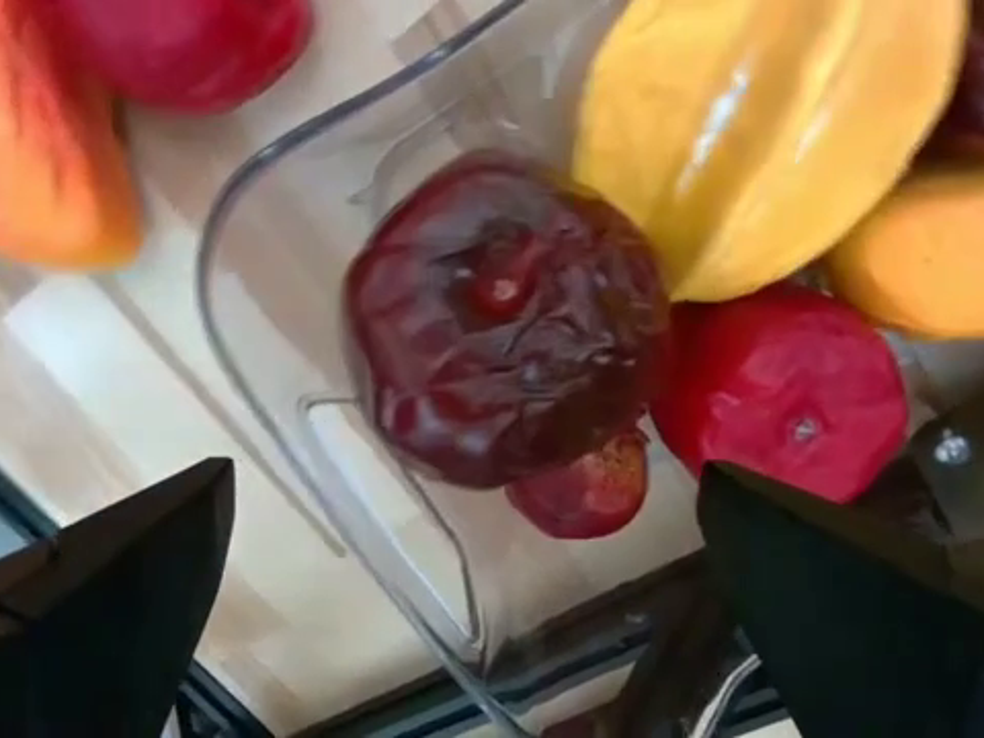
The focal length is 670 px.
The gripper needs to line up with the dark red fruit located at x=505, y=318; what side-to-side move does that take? 0.9cm to the right
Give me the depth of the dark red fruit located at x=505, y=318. 13.1cm
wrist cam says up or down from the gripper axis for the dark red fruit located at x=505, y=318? Up
